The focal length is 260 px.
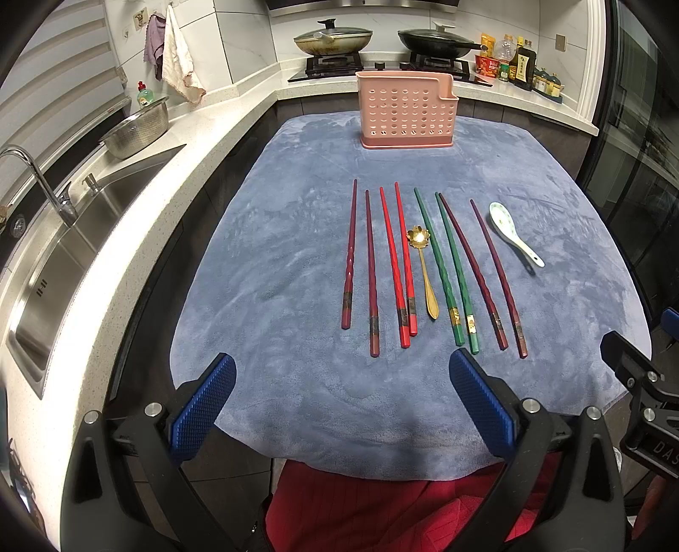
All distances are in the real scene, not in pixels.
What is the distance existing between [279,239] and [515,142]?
1.943 ft

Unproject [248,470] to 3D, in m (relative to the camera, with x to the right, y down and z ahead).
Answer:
(-0.253, 0.538, 0.541)

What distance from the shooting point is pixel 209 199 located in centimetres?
45.1

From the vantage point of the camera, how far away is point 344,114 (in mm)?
583

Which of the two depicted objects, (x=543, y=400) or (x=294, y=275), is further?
(x=294, y=275)

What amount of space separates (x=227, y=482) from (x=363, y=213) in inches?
26.10

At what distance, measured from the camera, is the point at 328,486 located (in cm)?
18.6

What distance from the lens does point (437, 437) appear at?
183 millimetres

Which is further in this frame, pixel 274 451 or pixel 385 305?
pixel 385 305

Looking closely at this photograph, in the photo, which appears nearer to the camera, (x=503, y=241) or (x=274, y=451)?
(x=274, y=451)

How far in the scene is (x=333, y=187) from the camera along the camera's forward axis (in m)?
0.389

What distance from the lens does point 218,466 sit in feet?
1.379

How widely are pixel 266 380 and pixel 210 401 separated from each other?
0.520ft

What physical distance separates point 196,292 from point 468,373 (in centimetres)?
31.7

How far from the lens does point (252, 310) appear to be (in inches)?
10.88

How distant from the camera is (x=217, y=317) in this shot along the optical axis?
275 mm

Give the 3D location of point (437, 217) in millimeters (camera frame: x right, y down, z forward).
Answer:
(133, -80, 332)
